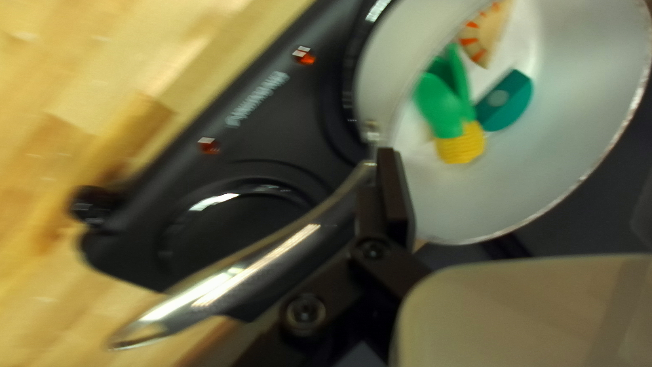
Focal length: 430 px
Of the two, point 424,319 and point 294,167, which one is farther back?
Point 294,167
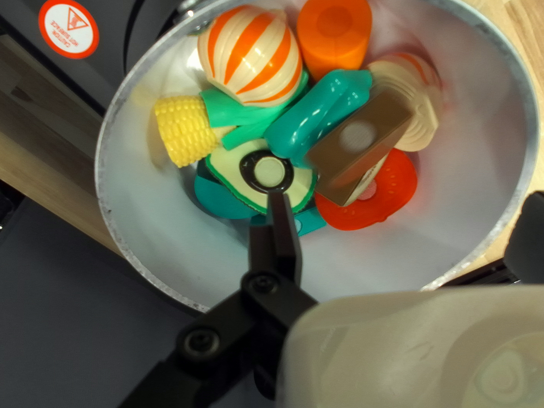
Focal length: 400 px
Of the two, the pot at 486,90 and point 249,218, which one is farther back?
Point 249,218
